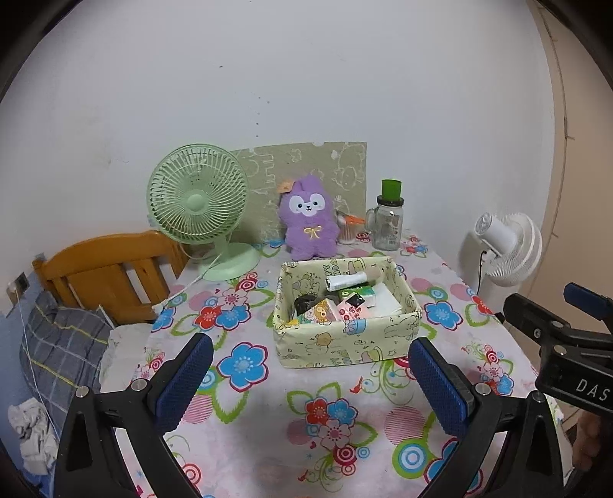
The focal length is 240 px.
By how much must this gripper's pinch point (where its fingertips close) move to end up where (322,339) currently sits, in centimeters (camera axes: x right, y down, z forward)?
(1.7, 5.4, 15.2)

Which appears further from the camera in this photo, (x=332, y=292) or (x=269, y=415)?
(x=332, y=292)

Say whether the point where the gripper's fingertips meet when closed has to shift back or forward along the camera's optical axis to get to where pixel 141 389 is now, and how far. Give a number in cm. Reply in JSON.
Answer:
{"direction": "back", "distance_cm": 7.0}

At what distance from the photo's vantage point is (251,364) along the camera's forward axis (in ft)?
1.123

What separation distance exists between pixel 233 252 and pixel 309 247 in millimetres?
209

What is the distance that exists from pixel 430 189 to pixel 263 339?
0.691 meters

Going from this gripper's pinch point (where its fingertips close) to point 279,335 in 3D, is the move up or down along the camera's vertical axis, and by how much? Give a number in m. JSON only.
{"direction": "down", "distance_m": 0.048}

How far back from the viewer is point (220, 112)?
0.497m

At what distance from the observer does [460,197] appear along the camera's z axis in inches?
27.90

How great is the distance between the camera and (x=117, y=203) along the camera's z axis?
0.563m

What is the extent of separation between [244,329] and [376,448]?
0.299 meters

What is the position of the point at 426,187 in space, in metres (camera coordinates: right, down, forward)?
(0.392, -0.267, 0.680)

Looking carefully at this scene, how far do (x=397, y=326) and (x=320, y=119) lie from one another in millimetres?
551

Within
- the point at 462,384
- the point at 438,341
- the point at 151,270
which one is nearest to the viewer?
the point at 462,384

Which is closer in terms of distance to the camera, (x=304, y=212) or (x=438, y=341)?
(x=438, y=341)

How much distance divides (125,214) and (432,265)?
93.5cm

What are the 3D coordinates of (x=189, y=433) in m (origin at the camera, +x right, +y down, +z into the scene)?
(-0.165, 0.228, 0.233)

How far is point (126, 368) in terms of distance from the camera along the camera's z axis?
39.9cm

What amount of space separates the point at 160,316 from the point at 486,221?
0.982 metres

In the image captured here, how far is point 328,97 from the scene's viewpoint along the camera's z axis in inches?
20.18

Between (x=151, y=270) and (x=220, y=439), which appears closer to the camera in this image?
(x=220, y=439)

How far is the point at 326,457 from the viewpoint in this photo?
0.215m

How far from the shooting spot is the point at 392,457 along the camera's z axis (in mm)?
202

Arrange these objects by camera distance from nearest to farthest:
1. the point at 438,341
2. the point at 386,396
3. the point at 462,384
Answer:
the point at 462,384
the point at 386,396
the point at 438,341

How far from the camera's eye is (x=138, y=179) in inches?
21.39

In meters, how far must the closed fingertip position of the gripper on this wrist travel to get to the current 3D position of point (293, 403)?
0.216

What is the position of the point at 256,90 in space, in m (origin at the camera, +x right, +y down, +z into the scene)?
(-0.137, -0.468, 0.479)
